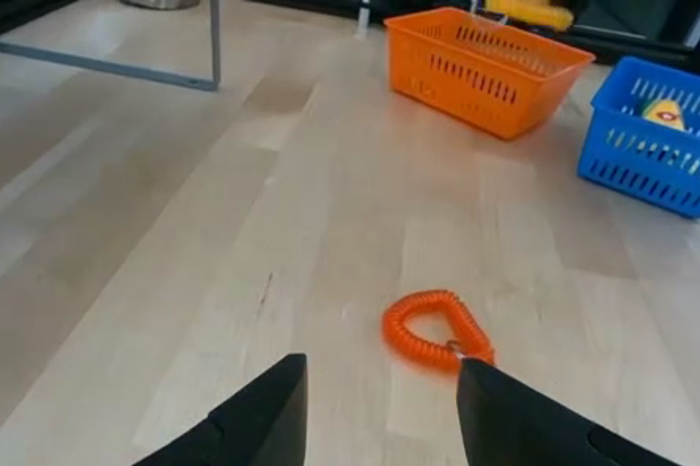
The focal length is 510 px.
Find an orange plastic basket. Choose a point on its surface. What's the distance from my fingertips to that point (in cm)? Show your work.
Where the fingertips would meet: pixel (378, 376), depth ≈ 11.0 cm
Orange plastic basket: pixel (482, 70), depth ≈ 40.3 cm
Ahead = object depth - fingertip depth = 40.3 - 11.0 = 29.3 cm
Right of the fingertips ≈ 10.9 cm
Down from the fingertips ≈ -19.1 cm
Straight-line distance = √(ahead² + right² + down²) = √(29.3² + 10.9² + (-19.1)²) = 36.6 cm
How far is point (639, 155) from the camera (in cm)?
34.8
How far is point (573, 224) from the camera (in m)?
0.335
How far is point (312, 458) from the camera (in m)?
0.193
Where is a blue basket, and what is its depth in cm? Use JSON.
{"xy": [667, 166], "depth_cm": 34.1}
